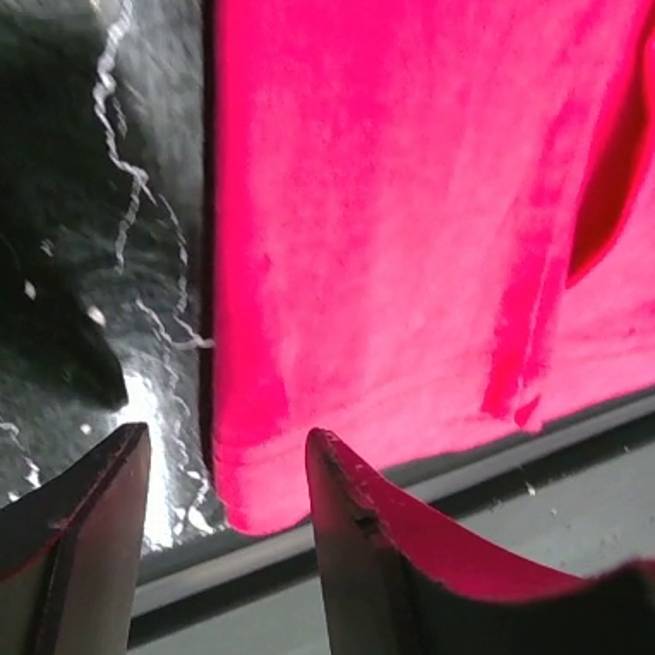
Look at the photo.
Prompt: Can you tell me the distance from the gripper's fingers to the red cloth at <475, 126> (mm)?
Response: approximately 87 mm

